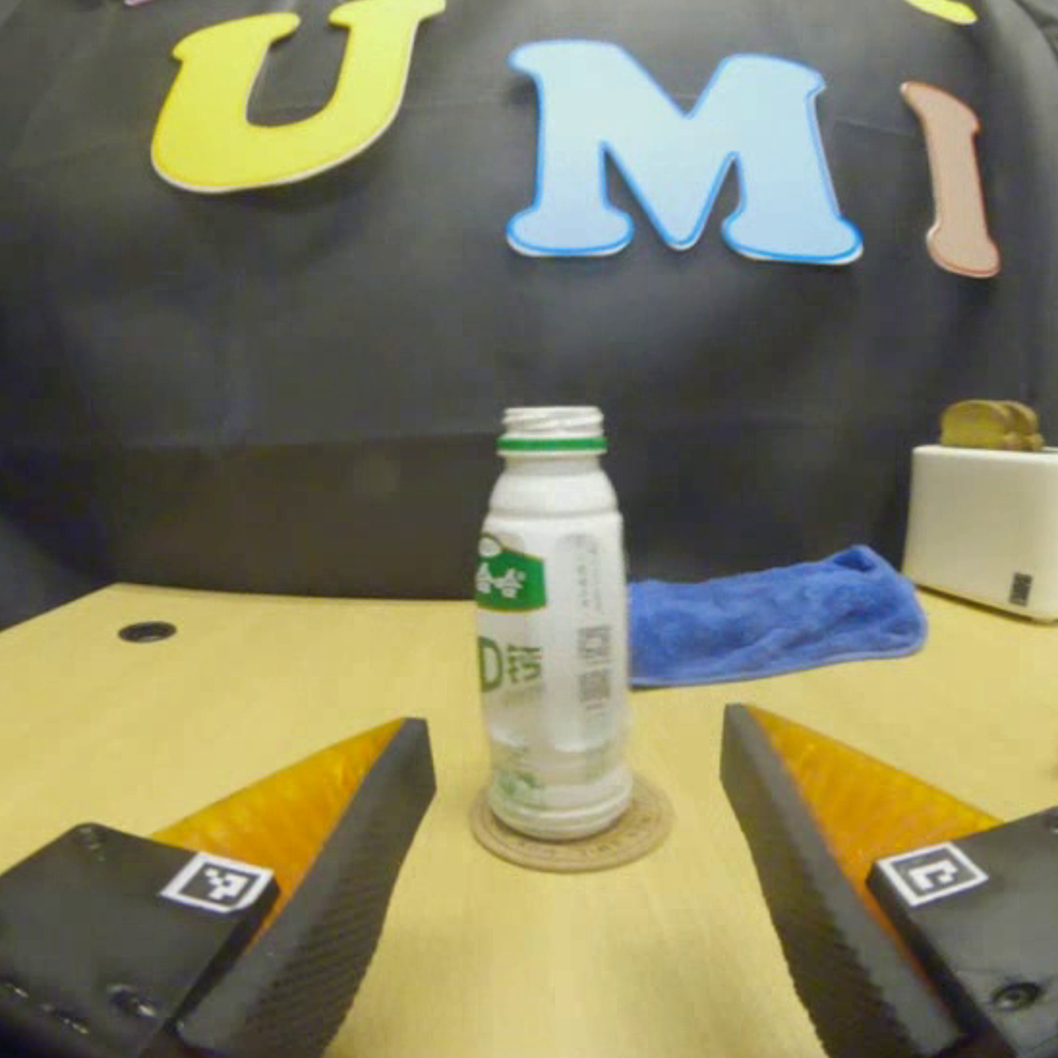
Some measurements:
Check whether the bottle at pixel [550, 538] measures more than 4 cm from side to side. yes
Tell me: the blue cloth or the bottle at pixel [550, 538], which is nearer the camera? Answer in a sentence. Of the blue cloth and the bottle at pixel [550, 538], the camera is closer to the bottle.
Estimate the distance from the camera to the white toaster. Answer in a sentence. Looking through the camera, the white toaster is about 46 cm away.
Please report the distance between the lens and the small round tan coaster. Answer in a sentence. The camera sees the small round tan coaster at a depth of 24 cm.
